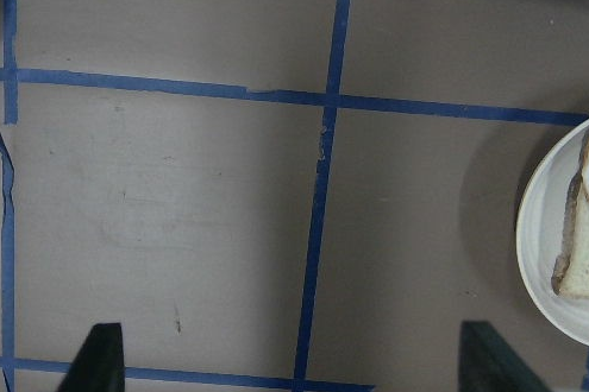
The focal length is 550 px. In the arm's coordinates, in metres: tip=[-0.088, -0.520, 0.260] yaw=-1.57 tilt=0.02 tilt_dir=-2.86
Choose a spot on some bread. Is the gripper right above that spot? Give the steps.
Bread: pixel (588, 264)
Going straight down, the gripper lands at: (259, 166)
Gap right in the picture ≈ 0.247 m
Gap up in the picture ≈ -0.078 m
Picture right, in the arm's axes = (cos(yaw), sin(yaw)) = (cos(-1.57), sin(-1.57)) = (0.001, -1.000)
Picture up, in the arm's axes = (-sin(yaw), cos(yaw)) = (1.000, 0.001)
Move = gap right × picture right + gap up × picture up = 0.247 × (0.001, -1.000) + (-0.078) × (1.000, 0.001) = (-0.078, -0.247) m
New position = tip + move = (-0.088, -0.520) + (-0.078, -0.247) = (-0.166, -0.767) m
Length of the move = √((-0.078)² + (-0.247)²) = 0.259 m
Lined up (within 0.02 m)? 0.259 ≥ 0.02, so no
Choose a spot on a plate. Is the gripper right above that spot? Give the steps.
Plate: pixel (588, 321)
Going straight down, the gripper lands at: (259, 166)
Gap right in the picture ≈ 0.255 m
Gap up in the picture ≈ -0.128 m
Picture right, in the arm's axes = (cos(yaw), sin(yaw)) = (cos(-1.57), sin(-1.57)) = (0.001, -1.000)
Picture up, in the arm's axes = (-sin(yaw), cos(yaw)) = (1.000, 0.001)
Move = gap right × picture right + gap up × picture up = 0.255 × (0.001, -1.000) + (-0.128) × (1.000, 0.001) = (-0.128, -0.255) m
New position = tip + move = (-0.088, -0.520) + (-0.128, -0.255) = (-0.216, -0.775) m
Length of the move = √((-0.128)² + (-0.255)²) = 0.285 m
Lined up (within 0.02 m)? 0.285 ≥ 0.02, so no
